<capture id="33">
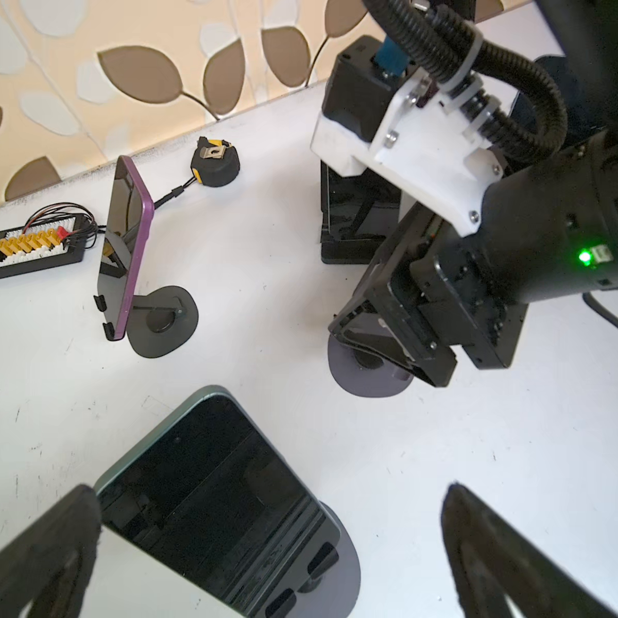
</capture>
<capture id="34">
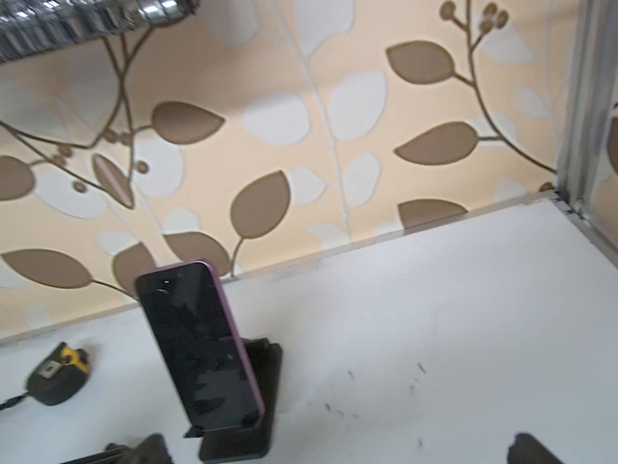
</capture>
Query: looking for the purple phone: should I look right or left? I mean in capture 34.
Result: left
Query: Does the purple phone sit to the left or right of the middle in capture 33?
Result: left
